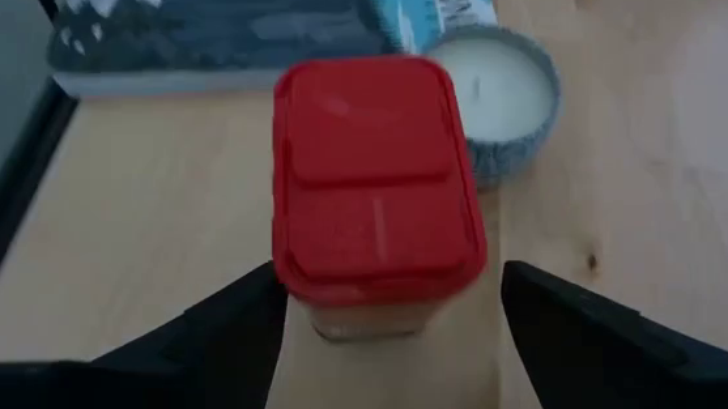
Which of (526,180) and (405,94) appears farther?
(526,180)

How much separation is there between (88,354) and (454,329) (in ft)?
0.480

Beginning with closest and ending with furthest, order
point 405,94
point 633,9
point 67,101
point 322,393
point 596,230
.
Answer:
point 405,94, point 322,393, point 596,230, point 67,101, point 633,9

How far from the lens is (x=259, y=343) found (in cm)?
8.3

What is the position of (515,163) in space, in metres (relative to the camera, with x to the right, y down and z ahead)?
(0.062, -0.017, 0.175)

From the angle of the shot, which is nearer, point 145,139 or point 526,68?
point 526,68

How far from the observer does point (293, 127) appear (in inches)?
4.17

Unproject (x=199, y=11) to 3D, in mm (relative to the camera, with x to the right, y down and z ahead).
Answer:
(-91, -107, 232)

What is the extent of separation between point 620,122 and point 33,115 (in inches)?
11.62

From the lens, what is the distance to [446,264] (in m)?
0.092

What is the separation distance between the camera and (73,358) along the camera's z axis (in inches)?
6.66

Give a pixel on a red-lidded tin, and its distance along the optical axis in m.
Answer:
(378,194), 0.099 m

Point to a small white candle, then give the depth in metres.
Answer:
[507, 94], 0.172 metres

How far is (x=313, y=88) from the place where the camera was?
0.111 m

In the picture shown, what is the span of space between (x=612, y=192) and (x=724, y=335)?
70 millimetres

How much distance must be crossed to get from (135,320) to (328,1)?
18.6 centimetres

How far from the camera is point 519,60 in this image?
0.180 meters

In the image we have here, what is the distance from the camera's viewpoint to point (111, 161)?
202 millimetres

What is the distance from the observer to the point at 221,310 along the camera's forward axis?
0.075m
